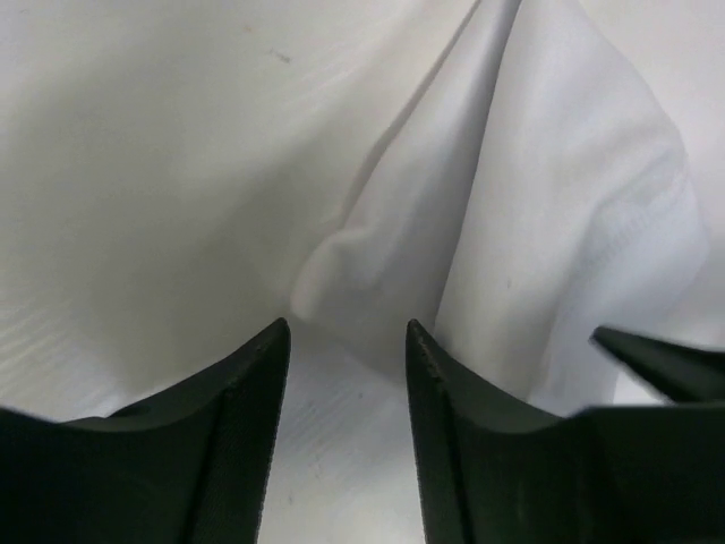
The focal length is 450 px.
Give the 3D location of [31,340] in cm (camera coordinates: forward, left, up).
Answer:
(11.6, 8.7, -1.7)

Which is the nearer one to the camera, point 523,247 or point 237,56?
point 237,56

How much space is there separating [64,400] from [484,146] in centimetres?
15.7

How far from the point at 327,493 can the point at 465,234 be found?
122 mm

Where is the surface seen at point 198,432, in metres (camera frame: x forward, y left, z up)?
(0.070, 0.026, -0.025)

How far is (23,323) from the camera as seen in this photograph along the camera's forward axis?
114 millimetres

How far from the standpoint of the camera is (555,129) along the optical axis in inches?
6.51

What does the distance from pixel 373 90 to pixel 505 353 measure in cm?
11.3

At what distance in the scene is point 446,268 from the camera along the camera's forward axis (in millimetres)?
177

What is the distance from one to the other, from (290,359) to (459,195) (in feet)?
0.288

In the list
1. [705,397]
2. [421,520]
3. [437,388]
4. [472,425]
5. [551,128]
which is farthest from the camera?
[421,520]

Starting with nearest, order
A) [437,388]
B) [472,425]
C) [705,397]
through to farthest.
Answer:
[472,425] < [437,388] < [705,397]

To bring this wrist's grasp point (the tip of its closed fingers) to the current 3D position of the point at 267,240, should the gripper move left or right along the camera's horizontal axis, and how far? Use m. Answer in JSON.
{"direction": "left", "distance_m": 0.024}

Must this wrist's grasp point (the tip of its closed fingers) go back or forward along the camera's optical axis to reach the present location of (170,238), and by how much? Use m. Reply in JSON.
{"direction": "back", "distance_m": 0.023}

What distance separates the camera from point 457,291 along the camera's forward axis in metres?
0.174

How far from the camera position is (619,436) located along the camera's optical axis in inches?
1.28

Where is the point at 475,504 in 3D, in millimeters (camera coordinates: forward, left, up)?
(62, -16, -32)

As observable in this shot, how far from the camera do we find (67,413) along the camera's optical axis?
0.126 metres

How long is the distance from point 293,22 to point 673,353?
0.477 ft

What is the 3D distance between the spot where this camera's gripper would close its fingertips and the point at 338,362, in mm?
26

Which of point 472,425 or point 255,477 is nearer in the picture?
point 472,425

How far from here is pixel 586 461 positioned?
0.118 ft

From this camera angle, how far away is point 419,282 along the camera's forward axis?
0.174m

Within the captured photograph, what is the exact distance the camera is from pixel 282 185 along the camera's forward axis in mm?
138

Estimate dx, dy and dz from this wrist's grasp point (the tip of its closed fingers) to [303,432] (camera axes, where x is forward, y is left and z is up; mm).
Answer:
(22, 17, -43)

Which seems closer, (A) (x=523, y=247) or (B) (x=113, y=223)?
(B) (x=113, y=223)

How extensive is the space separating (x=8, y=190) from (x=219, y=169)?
0.163 feet
